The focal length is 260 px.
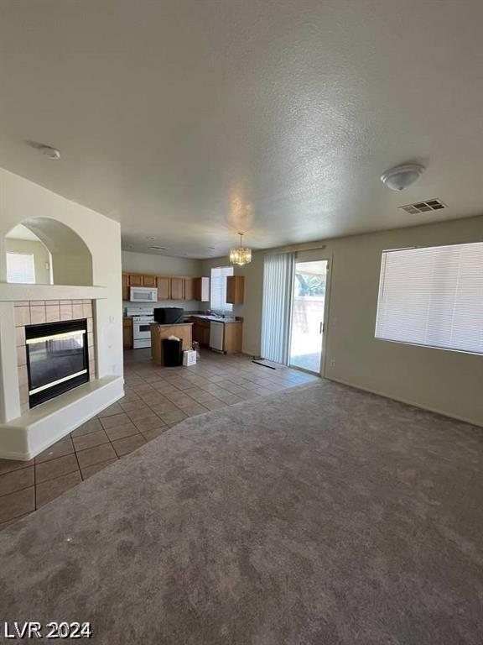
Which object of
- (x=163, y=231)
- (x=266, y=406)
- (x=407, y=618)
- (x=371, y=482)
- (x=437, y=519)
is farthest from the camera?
(x=163, y=231)

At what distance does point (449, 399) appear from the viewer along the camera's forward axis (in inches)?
141

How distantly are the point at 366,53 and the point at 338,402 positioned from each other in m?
3.78

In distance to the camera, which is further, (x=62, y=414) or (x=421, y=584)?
(x=62, y=414)

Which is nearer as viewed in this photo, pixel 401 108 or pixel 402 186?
pixel 401 108

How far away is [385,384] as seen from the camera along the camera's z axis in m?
4.22

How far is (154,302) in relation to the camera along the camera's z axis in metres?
7.64

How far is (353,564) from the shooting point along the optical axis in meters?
1.57

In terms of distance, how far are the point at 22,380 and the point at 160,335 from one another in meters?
3.06

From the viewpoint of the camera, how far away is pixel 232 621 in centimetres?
126

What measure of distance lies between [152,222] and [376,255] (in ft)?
11.7

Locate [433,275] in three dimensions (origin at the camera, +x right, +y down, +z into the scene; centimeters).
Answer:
(270, -67, 370)

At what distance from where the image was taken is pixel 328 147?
1.82 m

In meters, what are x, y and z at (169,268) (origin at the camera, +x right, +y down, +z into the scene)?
(-2.19, -1.65, 8.05)

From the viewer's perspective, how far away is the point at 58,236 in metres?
3.35

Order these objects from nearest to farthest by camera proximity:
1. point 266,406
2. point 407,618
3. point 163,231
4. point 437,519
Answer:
point 407,618
point 437,519
point 266,406
point 163,231

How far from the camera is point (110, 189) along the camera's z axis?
270cm

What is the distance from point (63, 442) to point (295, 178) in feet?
11.2

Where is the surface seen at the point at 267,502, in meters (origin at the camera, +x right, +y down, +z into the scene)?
(0.19, 1.37, 2.01)

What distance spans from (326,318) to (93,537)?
443 cm

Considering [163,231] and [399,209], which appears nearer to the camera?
[399,209]

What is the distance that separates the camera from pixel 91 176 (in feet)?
7.91

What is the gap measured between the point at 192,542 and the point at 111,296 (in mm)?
3277
